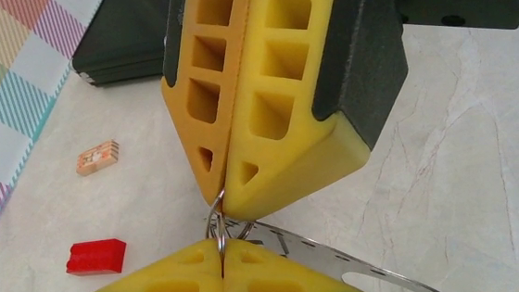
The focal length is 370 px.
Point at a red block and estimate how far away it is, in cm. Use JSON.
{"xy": [98, 257], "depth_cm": 37.9}
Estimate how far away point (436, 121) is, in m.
0.30
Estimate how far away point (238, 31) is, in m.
0.08
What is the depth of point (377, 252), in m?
0.27
